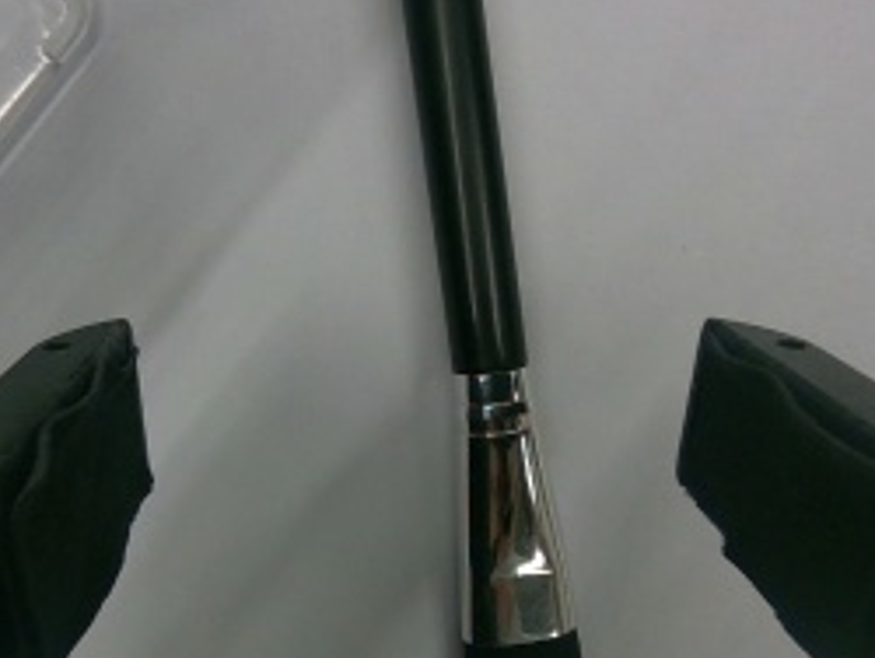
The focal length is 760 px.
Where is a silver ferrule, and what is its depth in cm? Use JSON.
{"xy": [516, 579], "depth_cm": 12.4}
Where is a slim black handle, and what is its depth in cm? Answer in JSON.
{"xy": [484, 337], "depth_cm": 11.8}
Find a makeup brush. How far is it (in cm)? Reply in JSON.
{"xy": [519, 645], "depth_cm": 12.6}
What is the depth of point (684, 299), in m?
0.128
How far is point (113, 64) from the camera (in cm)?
12.1
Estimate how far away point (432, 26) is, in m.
0.112
